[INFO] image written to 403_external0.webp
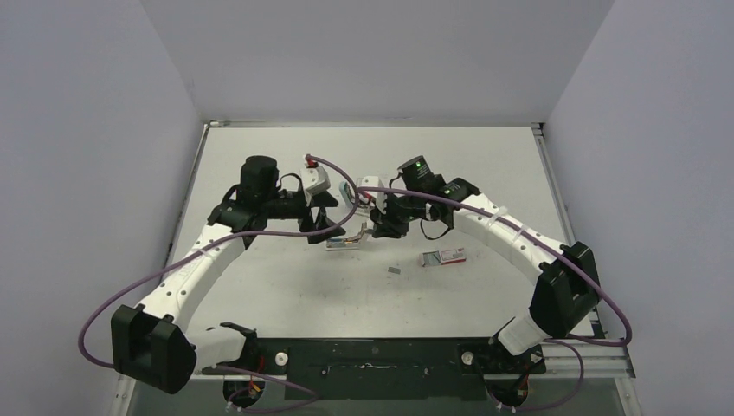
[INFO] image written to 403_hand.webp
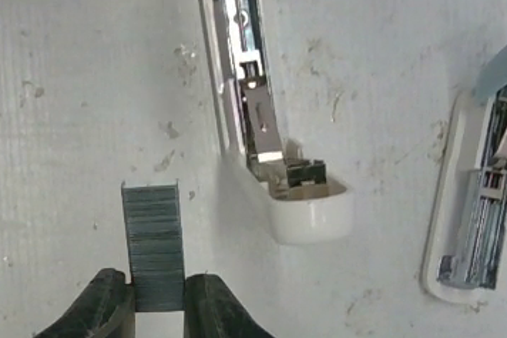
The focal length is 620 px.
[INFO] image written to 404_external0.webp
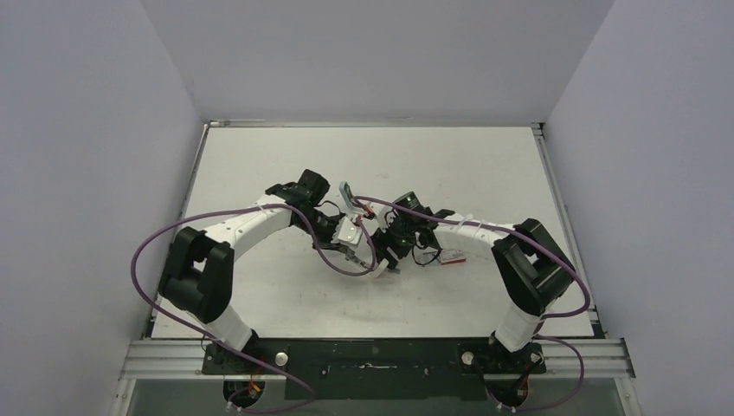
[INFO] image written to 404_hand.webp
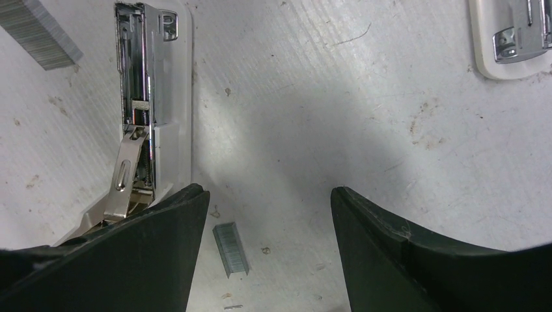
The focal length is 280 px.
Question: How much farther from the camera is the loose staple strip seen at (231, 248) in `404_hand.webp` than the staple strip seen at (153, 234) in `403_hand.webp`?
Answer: 0.031m

